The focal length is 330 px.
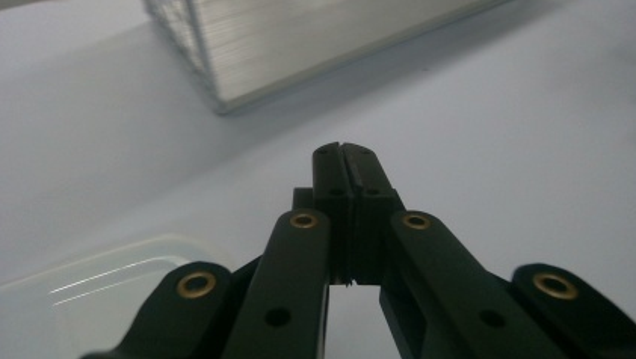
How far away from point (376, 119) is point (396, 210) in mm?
181

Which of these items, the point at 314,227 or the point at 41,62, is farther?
the point at 41,62

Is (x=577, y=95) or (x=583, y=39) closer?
(x=577, y=95)

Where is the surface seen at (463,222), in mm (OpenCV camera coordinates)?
(92, 27, 208)

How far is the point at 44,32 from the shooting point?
292 millimetres

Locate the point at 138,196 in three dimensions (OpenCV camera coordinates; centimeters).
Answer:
(-11.3, 1.1, 20.6)

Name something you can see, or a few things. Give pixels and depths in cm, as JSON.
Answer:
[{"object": "shallow translucent plastic tub", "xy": [95, 276], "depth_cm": 17.7}]

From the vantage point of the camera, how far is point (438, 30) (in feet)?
1.089

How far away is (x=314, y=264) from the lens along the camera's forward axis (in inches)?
2.51

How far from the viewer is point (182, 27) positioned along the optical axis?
0.284 meters

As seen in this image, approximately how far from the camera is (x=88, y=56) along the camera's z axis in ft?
0.911

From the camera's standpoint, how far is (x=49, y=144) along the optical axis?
225 millimetres

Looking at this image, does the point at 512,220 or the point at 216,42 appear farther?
the point at 216,42

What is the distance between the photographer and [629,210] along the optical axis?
22.2cm

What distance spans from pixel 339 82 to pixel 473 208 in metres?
0.147

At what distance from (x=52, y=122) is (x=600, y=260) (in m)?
0.378

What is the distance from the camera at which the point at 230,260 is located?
18.5 centimetres

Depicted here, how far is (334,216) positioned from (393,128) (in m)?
0.180
